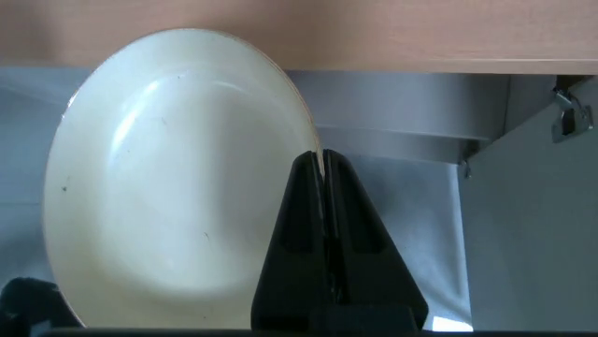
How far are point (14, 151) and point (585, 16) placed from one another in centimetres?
81.2

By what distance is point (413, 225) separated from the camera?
3.005 ft

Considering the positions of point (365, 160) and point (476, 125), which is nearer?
point (476, 125)

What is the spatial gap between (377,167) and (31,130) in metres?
0.869

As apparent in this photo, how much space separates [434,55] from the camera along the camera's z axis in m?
0.189

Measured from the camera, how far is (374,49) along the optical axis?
19.8 cm

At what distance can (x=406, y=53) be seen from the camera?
0.193 m

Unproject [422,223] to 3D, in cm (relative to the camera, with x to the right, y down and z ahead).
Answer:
(37.5, 16.5, 91.0)

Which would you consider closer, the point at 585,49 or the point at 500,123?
the point at 585,49

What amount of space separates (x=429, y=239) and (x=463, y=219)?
0.160 m

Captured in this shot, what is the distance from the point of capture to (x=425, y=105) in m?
0.524

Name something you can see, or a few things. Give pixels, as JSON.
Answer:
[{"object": "shallow cream ceramic bowl", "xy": [177, 178]}]

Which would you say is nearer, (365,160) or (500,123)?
(500,123)

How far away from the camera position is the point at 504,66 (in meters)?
0.182

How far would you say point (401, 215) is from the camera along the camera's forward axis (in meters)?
0.930

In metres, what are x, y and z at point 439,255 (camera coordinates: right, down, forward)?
(0.414, 0.253, 0.884)

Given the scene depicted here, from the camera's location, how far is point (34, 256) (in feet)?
2.069

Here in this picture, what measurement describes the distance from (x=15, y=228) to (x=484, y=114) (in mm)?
896
